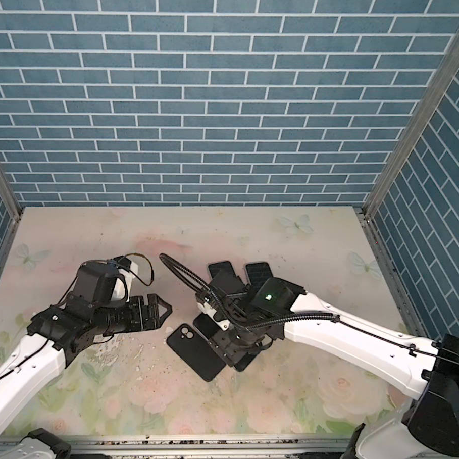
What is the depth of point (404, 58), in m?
0.90
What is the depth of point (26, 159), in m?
1.12
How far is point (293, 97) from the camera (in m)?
0.97
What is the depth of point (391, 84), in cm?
94.5
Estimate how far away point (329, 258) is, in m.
1.12
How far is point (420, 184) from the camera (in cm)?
102.3
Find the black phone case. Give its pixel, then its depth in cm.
(196, 352), 92.6 cm
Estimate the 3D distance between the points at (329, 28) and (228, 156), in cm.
40.2
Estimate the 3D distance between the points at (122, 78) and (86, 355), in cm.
69.3
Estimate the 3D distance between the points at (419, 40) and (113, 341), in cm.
102.5
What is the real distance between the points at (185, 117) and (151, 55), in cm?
18.6
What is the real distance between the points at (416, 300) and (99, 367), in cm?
88.3
